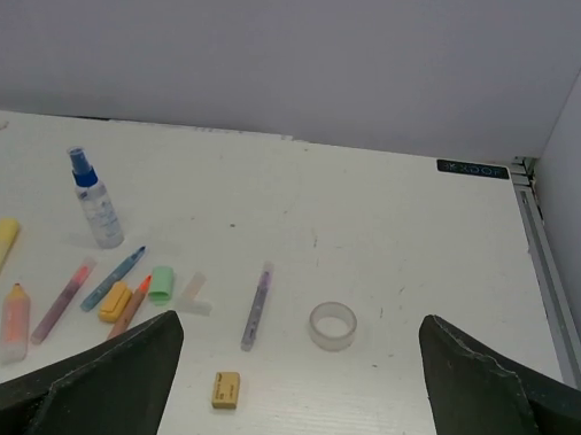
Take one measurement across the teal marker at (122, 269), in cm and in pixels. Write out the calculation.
Physical size: about 10.3 cm
Endpoints: (83, 309), (145, 247)
Apparent size = sqrt((145 - 83)^2 + (309 - 247)^2) = 88 px
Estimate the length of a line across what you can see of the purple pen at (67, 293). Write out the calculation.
Physical size: about 12.0 cm
Endpoints: (33, 343), (92, 258)
Apparent size = sqrt((92 - 33)^2 + (343 - 258)^2) = 103 px
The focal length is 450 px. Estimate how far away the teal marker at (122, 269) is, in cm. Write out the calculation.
Depth = focal length * physical size / apparent size = 450 * 10.3 / 88 = 52.7 cm
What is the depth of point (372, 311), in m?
0.502
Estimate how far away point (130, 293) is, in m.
0.493
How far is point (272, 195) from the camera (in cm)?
63.3
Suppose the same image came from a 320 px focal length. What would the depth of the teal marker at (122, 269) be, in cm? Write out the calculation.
Depth = focal length * physical size / apparent size = 320 * 10.3 / 88 = 37.5 cm
